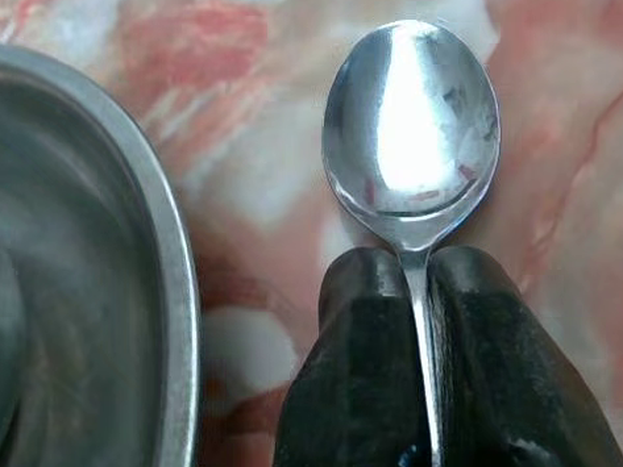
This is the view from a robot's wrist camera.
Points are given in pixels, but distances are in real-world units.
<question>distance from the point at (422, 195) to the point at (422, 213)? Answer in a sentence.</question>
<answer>The point at (422, 195) and the point at (422, 213) are 4 mm apart.</answer>
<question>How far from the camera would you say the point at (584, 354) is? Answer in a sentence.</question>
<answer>The distance from the camera to the point at (584, 354) is 89 mm.</answer>
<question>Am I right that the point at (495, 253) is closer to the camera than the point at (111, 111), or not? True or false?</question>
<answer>True.</answer>
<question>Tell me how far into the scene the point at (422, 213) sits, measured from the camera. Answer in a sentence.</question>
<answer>In this image, the depth of the point at (422, 213) is roughly 94 mm.</answer>
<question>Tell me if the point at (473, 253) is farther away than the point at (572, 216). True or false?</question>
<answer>False.</answer>
